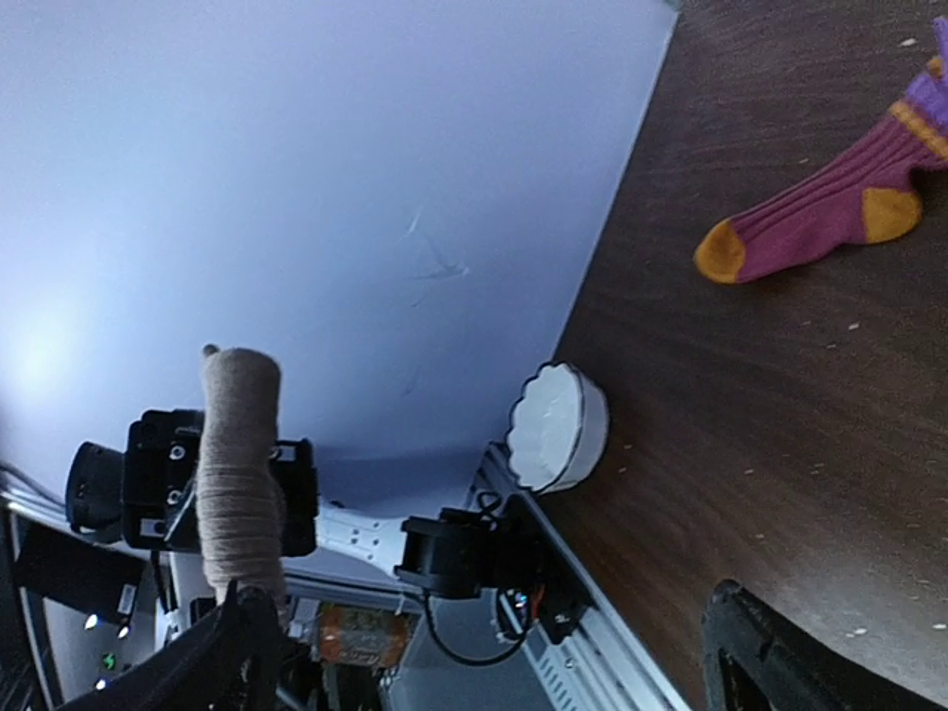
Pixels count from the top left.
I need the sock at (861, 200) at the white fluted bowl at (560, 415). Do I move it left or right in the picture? left
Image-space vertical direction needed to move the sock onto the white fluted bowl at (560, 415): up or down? down
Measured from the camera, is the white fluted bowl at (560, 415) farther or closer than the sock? farther
